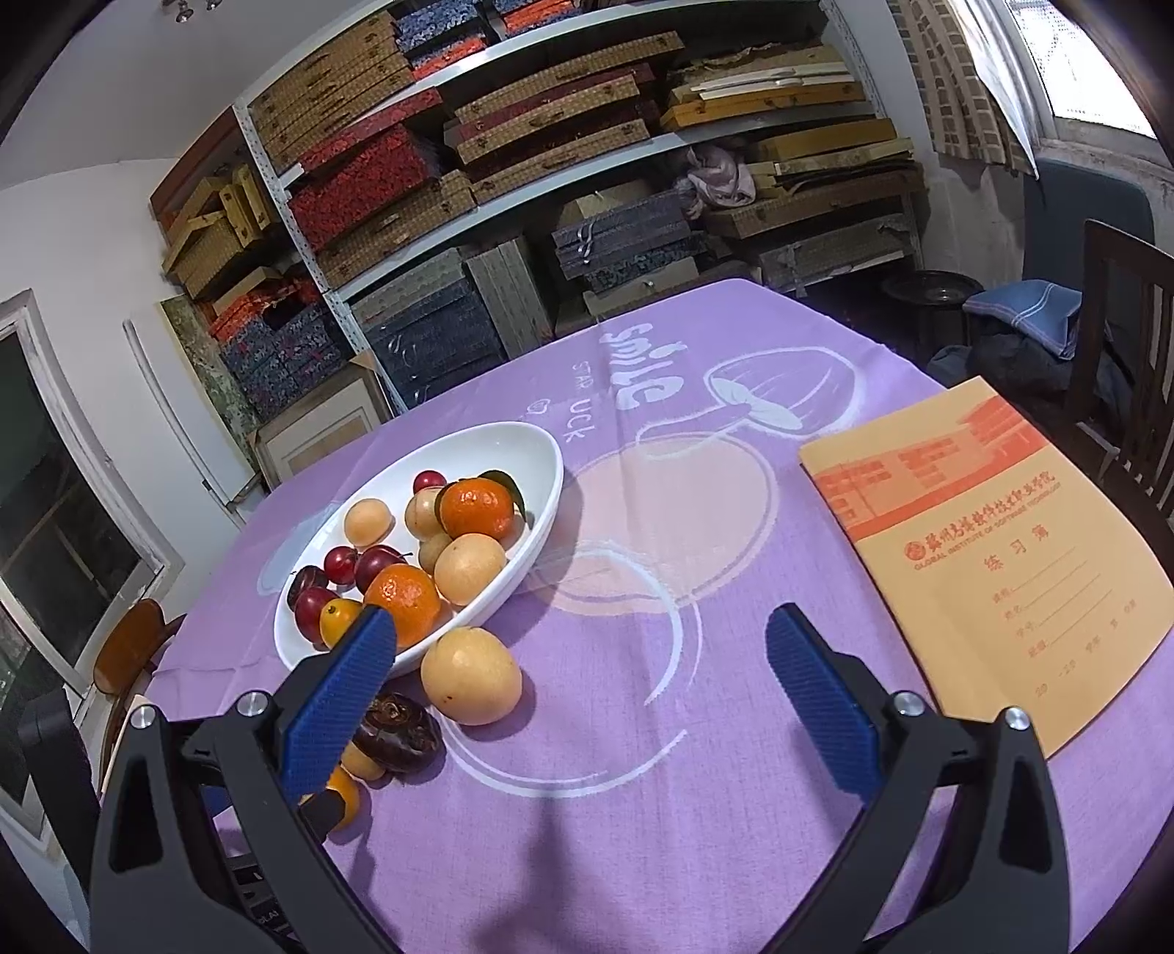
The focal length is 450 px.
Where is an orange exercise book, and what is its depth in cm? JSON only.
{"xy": [960, 555], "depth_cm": 14.7}
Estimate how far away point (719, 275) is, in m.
1.20
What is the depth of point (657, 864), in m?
0.12
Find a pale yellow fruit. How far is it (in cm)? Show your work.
Location: (470, 561)
Edges: (440, 592), (493, 539)
Apparent size = √((493 − 440)² + (592 − 539)²) = 75 px
Physical size ≈ 4.4 cm
Depth = focal length × physical size / apparent size = 450 × 4.4 / 75 = 26.4 cm
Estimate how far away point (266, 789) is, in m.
0.04
